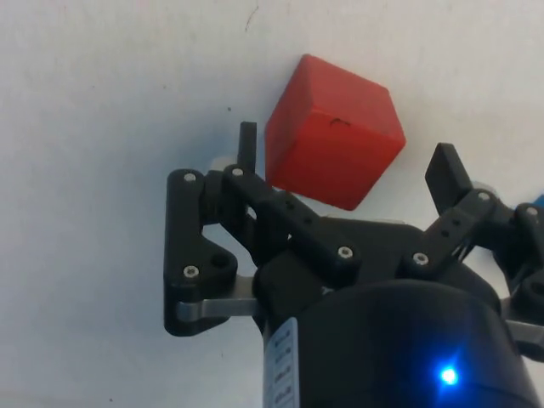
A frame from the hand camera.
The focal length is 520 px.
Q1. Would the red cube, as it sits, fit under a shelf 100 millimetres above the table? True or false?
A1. True

